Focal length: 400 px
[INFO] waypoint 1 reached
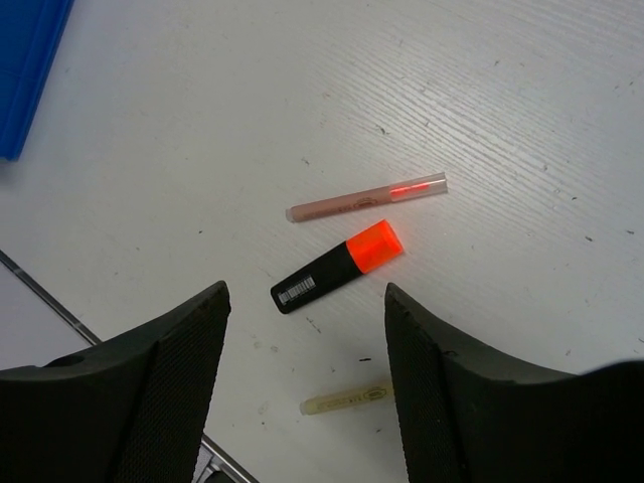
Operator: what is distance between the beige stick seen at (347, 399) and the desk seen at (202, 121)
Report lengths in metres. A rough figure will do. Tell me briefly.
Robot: I'd say 0.25 metres.
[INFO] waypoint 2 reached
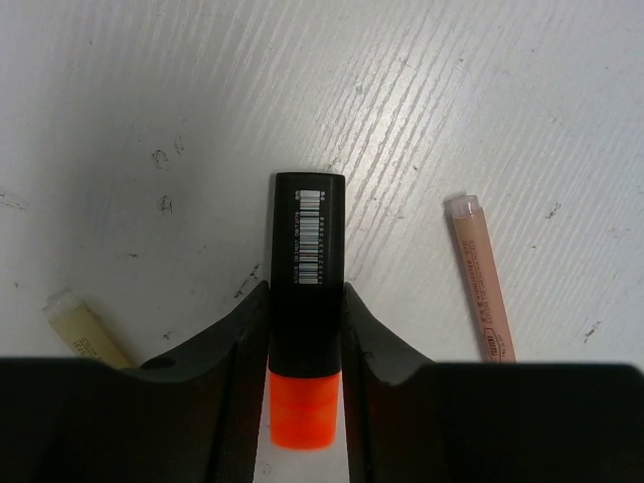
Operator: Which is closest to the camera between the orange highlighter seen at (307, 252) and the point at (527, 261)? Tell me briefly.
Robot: Looks like the orange highlighter seen at (307, 252).
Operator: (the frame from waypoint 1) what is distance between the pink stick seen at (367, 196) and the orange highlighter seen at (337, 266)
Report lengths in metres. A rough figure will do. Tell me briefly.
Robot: Best guess: 0.05 metres.
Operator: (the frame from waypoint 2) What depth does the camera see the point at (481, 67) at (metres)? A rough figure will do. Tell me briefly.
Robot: Close to 0.14 metres.
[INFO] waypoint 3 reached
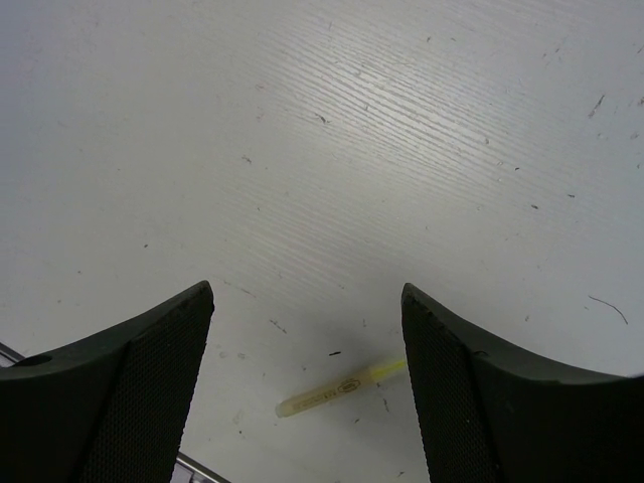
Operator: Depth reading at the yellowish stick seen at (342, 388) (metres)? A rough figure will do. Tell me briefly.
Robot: 0.29 metres.
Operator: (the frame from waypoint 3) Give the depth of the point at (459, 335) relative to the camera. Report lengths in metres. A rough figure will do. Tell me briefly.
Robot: The depth is 0.09 metres.
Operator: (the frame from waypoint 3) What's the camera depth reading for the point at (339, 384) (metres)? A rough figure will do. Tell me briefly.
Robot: Maybe 0.29 metres.
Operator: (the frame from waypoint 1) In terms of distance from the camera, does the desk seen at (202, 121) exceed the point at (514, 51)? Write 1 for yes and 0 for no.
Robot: 1
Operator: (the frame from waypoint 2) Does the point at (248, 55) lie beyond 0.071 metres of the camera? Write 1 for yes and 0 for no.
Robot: 1
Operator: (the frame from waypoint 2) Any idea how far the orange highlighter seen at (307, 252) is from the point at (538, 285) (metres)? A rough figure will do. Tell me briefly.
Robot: roughly 0.10 metres
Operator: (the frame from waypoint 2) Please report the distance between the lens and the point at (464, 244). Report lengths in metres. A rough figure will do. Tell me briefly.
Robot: That's 0.15 metres.
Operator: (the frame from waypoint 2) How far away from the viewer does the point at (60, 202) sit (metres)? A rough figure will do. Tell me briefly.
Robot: Its depth is about 0.13 metres.
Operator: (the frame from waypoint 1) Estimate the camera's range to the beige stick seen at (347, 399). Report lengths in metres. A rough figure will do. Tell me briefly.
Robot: It's 0.30 metres away.
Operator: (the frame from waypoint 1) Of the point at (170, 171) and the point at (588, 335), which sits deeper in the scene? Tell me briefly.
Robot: It's the point at (170, 171).
